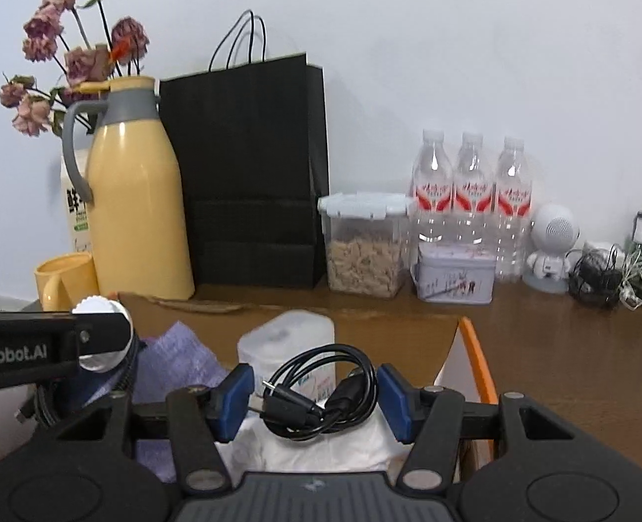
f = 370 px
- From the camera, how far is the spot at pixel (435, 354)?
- 27.6 cm
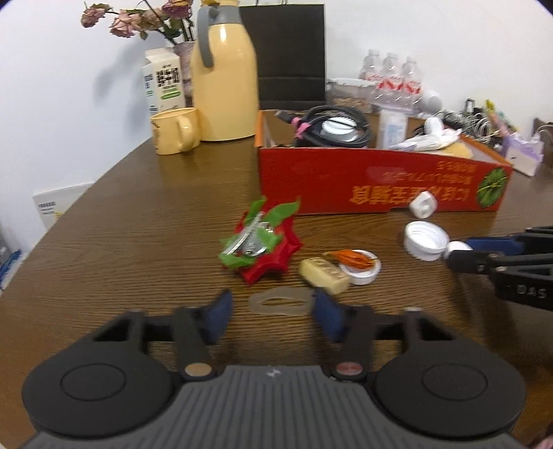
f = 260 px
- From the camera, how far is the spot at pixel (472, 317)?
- 13.9 cm
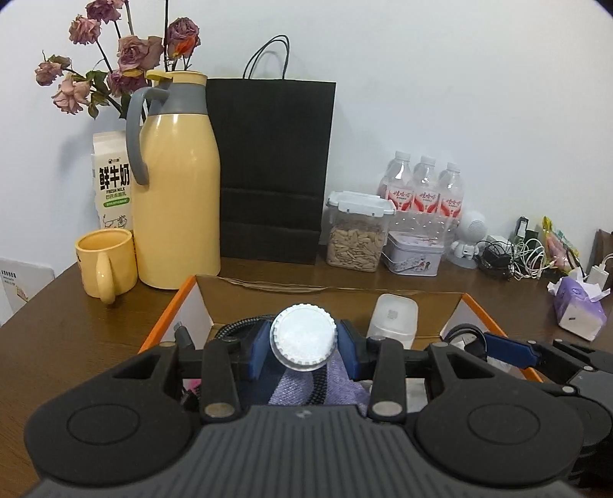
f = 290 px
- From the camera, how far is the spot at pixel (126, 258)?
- 34.8 cm
